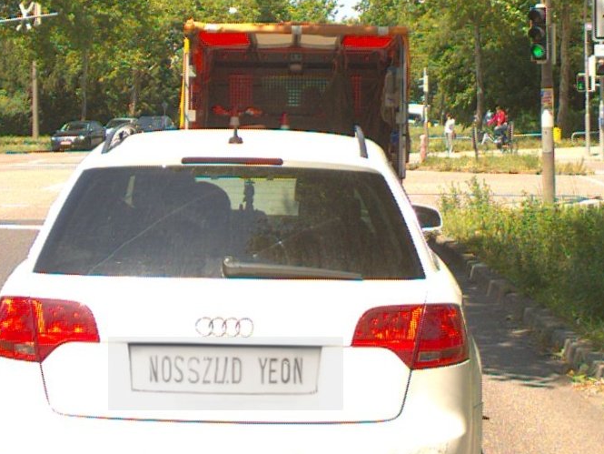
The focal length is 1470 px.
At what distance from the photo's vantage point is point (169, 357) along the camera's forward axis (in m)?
4.53

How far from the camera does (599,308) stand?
1001cm

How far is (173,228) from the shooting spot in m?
6.25

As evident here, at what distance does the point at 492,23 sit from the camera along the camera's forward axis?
2746 inches

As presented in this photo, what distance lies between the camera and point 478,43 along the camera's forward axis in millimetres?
71817

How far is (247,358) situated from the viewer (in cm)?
450

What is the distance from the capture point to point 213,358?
14.9 ft

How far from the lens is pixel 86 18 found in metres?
78.5

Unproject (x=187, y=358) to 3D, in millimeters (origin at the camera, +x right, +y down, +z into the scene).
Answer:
(-344, 370, 4415)

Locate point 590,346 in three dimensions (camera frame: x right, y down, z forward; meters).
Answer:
(1.82, 0.71, 9.38)

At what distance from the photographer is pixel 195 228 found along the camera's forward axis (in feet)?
20.4

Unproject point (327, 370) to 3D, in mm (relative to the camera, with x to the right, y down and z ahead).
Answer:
(74, 406, 4414)
